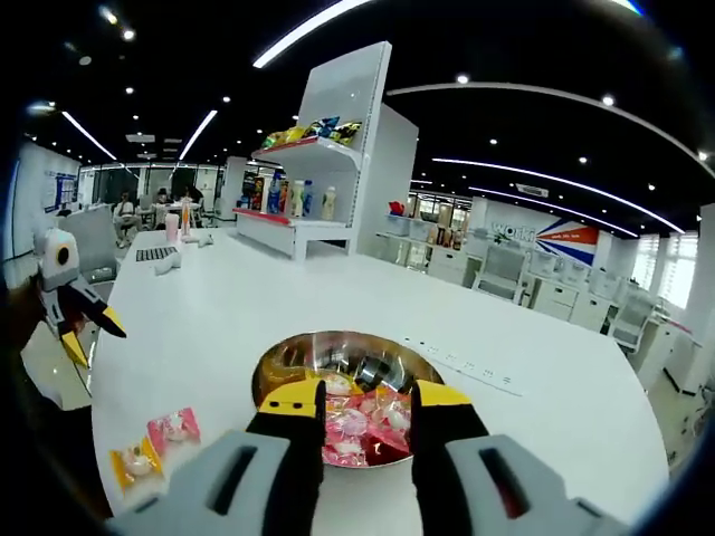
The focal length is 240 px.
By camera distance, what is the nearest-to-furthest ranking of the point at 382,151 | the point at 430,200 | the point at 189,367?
1. the point at 189,367
2. the point at 382,151
3. the point at 430,200

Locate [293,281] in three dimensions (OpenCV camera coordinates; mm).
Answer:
(-233, 40, 713)

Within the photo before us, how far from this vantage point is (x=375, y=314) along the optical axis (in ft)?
1.93

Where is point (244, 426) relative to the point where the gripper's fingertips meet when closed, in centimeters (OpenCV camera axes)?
(-15.8, 13.1, 7.7)

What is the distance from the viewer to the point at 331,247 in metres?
1.40

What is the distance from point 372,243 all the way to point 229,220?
594.6 cm

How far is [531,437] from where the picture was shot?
21.5 cm

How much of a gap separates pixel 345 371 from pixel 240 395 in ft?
0.50

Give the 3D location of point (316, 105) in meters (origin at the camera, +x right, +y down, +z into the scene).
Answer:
(-0.343, -1.099, 1.276)

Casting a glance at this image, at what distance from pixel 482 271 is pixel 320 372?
7.121 ft

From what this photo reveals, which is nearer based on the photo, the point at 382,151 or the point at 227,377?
the point at 227,377

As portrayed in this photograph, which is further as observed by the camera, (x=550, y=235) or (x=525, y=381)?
(x=550, y=235)

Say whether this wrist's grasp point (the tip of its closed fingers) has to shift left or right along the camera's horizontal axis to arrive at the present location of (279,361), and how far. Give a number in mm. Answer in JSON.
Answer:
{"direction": "left", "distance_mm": 108}

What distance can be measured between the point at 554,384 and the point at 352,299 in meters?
0.56

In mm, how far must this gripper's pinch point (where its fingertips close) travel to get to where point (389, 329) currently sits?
399

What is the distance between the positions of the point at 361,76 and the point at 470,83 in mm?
1765

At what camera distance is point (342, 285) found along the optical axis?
0.76m

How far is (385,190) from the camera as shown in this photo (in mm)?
3028

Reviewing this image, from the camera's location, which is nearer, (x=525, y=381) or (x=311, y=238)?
(x=525, y=381)

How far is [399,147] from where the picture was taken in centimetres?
308.8

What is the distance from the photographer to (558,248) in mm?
5766

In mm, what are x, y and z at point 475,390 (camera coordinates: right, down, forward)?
(183, 207, 334)

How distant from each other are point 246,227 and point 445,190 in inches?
228.10

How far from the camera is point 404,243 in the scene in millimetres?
2877

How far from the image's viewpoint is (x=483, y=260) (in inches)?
80.65

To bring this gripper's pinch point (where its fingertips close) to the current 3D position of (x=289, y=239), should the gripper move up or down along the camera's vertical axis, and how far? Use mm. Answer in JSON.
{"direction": "up", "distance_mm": 182}

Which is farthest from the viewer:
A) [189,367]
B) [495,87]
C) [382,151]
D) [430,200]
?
[430,200]
